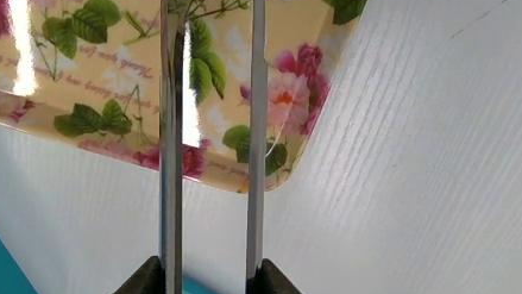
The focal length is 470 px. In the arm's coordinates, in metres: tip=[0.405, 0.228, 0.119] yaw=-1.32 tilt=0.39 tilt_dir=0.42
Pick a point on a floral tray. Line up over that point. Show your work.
Floral tray: pixel (64, 70)
Where the gripper would land: (226, 158)
Error right in the picture ≈ -0.076 m
Error up in the picture ≈ 0.041 m
Picture right, in the arm's axes = (cos(yaw), sin(yaw)) = (cos(-1.32), sin(-1.32)) = (0.248, -0.969)
Picture up, in the arm's axes = (-sin(yaw), cos(yaw)) = (0.969, 0.248)
Move = error right * picture right + error up * picture up = -0.076 * (0.248, -0.969) + 0.041 * (0.969, 0.248) = (0.021, 0.084) m
Goal = tip + move = (0.405, 0.228) + (0.021, 0.084) = (0.426, 0.312) m
Length of the move = sqrt(0.021^2 + 0.084^2) = 0.087 m
Lined up before the move (within 0.02 m)? 0.087 >= 0.02, so no
